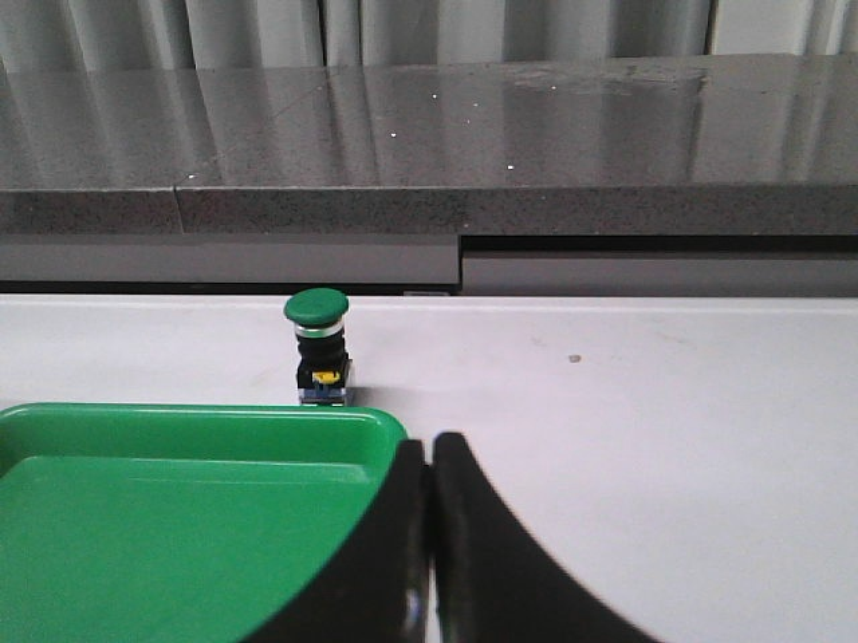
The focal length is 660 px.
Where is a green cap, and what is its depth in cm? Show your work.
Location: (317, 307)
Edges: (284, 307), (347, 307)
Apparent size = 347 - 284 = 63 px
Actual size ≈ 3.7 cm
Depth = focal length × actual size / apparent size = 660 × 3.7 / 63 = 38.8 cm
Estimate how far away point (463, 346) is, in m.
0.486
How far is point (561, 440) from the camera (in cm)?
39.1
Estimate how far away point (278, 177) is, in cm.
54.1
